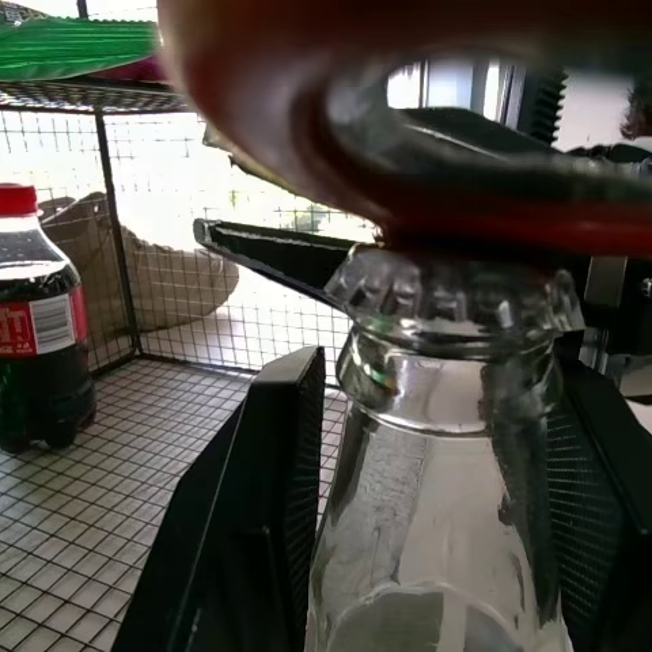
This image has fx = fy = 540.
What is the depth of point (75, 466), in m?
0.313
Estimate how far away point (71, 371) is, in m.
0.315
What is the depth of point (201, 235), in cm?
11.8
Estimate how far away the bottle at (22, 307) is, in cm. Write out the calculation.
Actual size ~ 15.0 cm
Edge pixels: (2, 185), (44, 442)
Apparent size = sqrt((44 - 2)**2 + (442 - 185)**2) = 260 px
Depth = focal length * actual size / apparent size = 540 * 15.0 / 260 = 31.2 cm
